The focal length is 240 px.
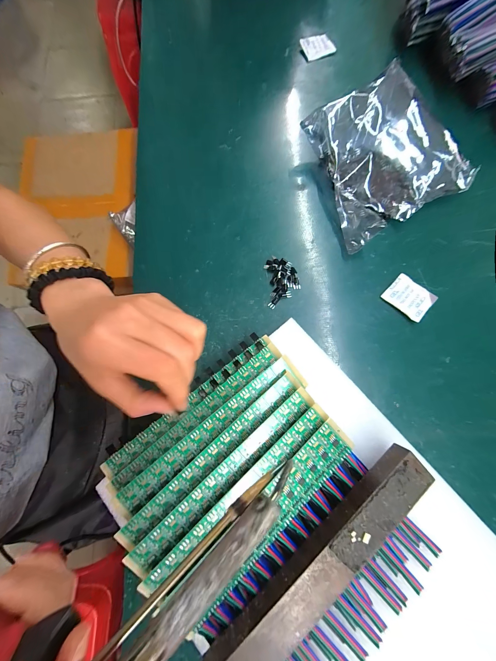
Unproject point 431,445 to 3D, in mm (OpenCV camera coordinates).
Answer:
(157, 98, 203)

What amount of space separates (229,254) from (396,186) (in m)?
0.192

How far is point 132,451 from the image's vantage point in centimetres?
18.7

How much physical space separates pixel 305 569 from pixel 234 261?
0.806 feet

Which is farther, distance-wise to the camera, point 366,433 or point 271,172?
point 271,172

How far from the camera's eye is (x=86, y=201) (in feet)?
2.682

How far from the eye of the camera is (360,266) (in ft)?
0.800

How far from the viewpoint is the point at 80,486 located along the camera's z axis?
310 millimetres

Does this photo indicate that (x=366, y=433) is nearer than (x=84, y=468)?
Yes

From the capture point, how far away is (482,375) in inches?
8.68

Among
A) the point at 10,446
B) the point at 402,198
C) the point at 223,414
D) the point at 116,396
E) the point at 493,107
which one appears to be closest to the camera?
the point at 116,396

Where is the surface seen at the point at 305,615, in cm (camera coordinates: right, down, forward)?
(3.6, 17.6, 14.6)

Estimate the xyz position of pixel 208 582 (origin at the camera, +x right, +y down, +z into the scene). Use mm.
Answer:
(-17, 106, 100)

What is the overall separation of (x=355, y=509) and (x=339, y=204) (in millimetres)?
263

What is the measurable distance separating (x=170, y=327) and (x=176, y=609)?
0.132m

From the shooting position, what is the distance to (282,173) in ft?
0.883

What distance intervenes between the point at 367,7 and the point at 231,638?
0.688 metres

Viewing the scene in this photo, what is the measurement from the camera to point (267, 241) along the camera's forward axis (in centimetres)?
24.9

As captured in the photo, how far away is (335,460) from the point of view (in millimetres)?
175

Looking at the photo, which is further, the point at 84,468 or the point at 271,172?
the point at 84,468

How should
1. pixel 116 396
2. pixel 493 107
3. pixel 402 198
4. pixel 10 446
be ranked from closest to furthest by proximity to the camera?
pixel 116 396 < pixel 10 446 < pixel 402 198 < pixel 493 107

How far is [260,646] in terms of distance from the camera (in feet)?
0.465

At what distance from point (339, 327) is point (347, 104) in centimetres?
23.0
